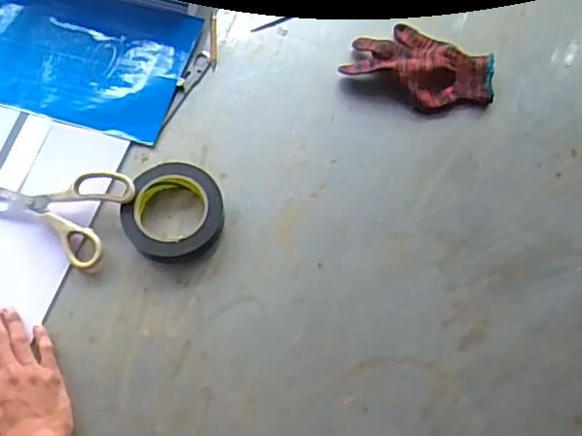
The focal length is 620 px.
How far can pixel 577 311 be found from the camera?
26.40 inches

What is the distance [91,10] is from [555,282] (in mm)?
670

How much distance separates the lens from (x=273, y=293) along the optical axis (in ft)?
2.234

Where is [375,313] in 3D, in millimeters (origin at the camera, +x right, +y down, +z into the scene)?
(91, 103, 669)

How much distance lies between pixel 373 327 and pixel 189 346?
197 millimetres

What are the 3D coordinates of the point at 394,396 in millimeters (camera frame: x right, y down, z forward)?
(107, 185, 642)

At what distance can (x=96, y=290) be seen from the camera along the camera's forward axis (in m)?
0.686

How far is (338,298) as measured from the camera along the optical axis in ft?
2.225

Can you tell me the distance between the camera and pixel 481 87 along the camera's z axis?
0.774 metres

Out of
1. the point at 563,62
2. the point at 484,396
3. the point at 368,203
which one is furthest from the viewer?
the point at 563,62

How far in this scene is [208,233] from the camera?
692mm

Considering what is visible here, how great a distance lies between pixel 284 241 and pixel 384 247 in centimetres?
11.3

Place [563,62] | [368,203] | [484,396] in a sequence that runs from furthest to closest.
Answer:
[563,62] > [368,203] > [484,396]

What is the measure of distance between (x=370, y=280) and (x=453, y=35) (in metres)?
0.362

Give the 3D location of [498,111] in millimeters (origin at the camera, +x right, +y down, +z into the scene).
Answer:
(259, -133, 776)

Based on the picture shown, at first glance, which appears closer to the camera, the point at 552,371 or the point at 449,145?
the point at 552,371

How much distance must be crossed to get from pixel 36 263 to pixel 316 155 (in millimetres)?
344

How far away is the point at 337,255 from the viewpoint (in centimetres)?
69.5

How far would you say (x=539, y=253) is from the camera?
70.1 cm

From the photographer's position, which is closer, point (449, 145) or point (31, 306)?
point (31, 306)

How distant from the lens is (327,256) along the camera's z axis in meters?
0.696

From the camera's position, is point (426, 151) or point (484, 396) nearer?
point (484, 396)

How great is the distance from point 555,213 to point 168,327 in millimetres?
456
